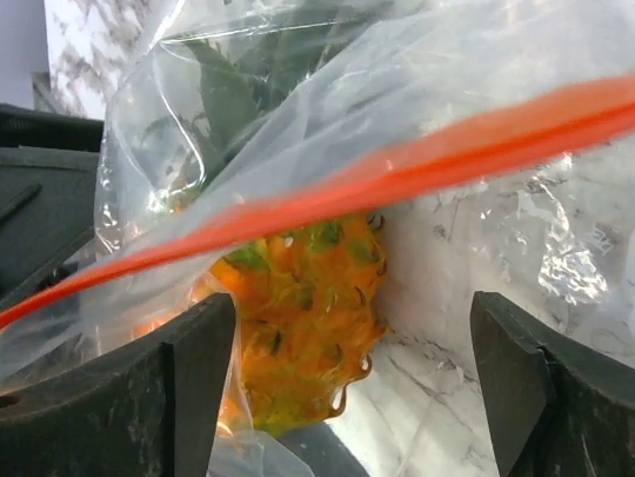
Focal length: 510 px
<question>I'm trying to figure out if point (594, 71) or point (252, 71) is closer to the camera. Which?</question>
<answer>point (594, 71)</answer>
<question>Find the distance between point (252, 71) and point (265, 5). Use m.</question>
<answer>roughly 0.033 meters</answer>
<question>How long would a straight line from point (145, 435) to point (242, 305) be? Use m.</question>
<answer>roughly 0.071 meters</answer>
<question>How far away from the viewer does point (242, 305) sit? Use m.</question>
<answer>roughly 0.162 meters</answer>
